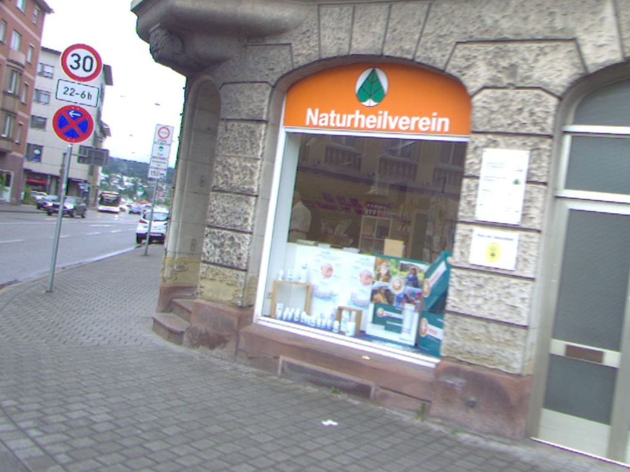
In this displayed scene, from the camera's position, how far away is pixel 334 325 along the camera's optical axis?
264 inches

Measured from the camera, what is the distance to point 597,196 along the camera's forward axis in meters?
4.82

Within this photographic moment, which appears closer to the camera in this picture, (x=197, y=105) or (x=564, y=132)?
(x=564, y=132)

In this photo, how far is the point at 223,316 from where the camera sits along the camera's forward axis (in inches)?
271

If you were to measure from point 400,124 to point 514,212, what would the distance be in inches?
61.7

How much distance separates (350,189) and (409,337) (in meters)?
15.6

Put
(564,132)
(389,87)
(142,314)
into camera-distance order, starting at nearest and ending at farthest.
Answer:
(564,132), (389,87), (142,314)

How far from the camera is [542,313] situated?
504 cm

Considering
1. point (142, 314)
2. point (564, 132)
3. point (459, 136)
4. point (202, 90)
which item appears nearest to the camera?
point (564, 132)

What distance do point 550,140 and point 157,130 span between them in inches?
704

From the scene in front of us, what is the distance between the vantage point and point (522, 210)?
4.94 m

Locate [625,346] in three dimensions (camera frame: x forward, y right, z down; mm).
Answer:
(4619, 2482, 854)

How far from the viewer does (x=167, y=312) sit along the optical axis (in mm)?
8340

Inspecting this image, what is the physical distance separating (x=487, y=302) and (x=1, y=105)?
5306 cm

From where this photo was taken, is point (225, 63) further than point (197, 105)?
No

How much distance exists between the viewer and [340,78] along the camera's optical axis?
21.1 feet

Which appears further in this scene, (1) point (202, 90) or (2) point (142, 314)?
(2) point (142, 314)

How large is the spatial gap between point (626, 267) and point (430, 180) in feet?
29.2

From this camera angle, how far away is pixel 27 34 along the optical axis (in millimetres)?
54332

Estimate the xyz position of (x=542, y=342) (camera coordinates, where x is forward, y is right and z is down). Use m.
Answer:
(5.04, 1.94, 0.88)

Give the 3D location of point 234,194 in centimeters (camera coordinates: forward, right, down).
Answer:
(692, -84, -43)

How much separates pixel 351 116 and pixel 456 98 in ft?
3.91

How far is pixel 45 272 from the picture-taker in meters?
14.4
